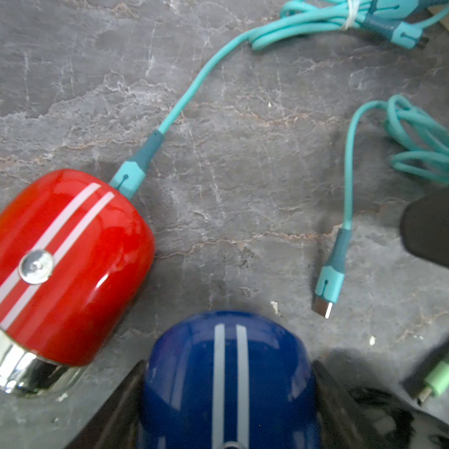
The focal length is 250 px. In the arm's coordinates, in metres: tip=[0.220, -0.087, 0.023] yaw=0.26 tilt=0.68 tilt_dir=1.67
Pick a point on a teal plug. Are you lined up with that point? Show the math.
Teal plug: at (327, 290)
Spot straight below the gripper: (229, 369)
Gap right in the image ≈ 0.046 m
Gap up in the image ≈ 0.026 m
Image right, in the arm's axes = (cos(yaw), sin(yaw)) = (cos(0.26), sin(0.26)) = (0.966, 0.257)
Image up, in the arm's axes = (-sin(yaw), cos(yaw)) = (-0.257, 0.966)
Move = gap right · image right + gap up · image up = 0.046 · (0.966, 0.257) + 0.026 · (-0.257, 0.966) = (0.038, 0.037) m
Target = tip + move = (0.220, -0.087) + (0.038, 0.037) = (0.258, -0.050) m
Distance to move = √(0.038² + 0.037²) = 0.053 m
Lined up (within 0.02 m)? 0.053 ≥ 0.02, so no
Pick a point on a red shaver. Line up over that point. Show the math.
Red shaver: at (33, 298)
Spot straight below the gripper: (229, 369)
Gap right in the image ≈ -0.065 m
Gap up in the image ≈ 0.025 m
Image right, in the arm's axes = (cos(yaw), sin(yaw)) = (cos(0.26), sin(0.26)) = (0.966, 0.257)
Image up, in the arm's axes = (-sin(yaw), cos(yaw)) = (-0.257, 0.966)
Move = gap right · image right + gap up · image up = -0.065 · (0.966, 0.257) + 0.025 · (-0.257, 0.966) = (-0.069, 0.007) m
Target = tip + move = (0.220, -0.087) + (-0.069, 0.007) = (0.151, -0.080) m
Distance to move = √((-0.069)² + 0.007²) = 0.069 m
Lined up before moving (within 0.02 m)? 0.069 ≥ 0.02, so no
